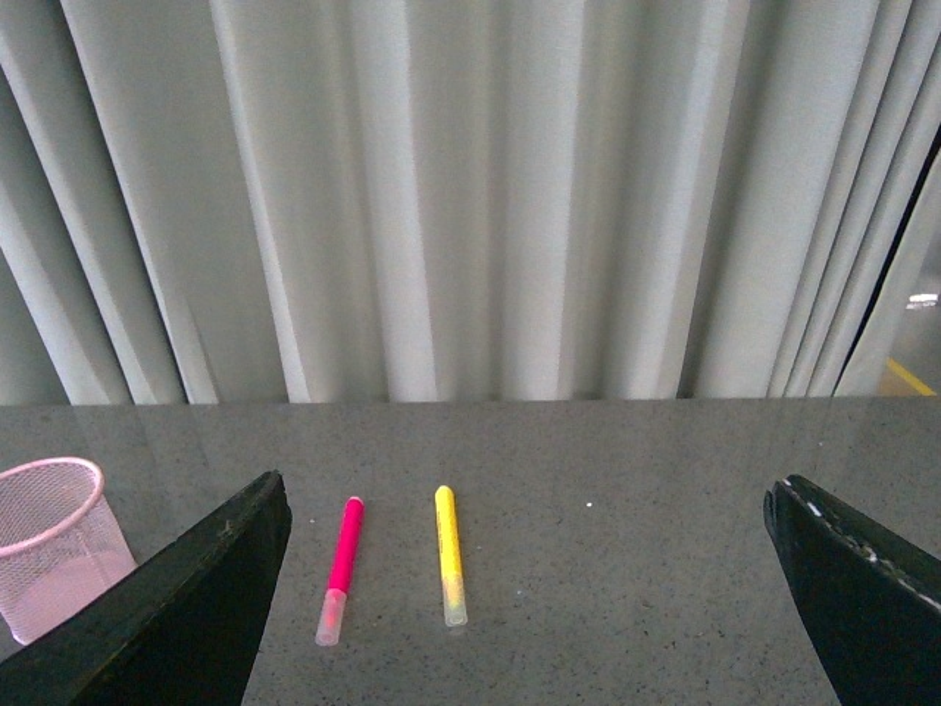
Prompt: Gripper needs to face the pink pen near column 340, row 571. What's the shift across and up/down, in metres? Answer in a sentence.
Response: I'd say 0.107 m left and 0.285 m down.

Prompt: Which way is the pink cup near column 50, row 544, left or right of the gripper jaws? Tell me briefly.
Response: From what I can see, left.

